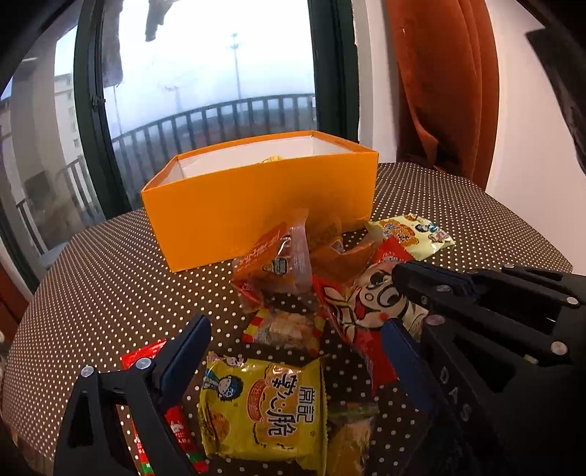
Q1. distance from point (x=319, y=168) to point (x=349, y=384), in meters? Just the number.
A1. 0.221

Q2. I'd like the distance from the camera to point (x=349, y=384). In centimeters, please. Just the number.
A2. 15.5

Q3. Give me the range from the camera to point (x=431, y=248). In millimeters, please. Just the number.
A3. 248

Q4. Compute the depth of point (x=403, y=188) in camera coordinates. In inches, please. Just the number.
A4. 17.8

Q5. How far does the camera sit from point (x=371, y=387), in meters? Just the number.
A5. 0.150

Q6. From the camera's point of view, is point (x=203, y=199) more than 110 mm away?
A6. yep

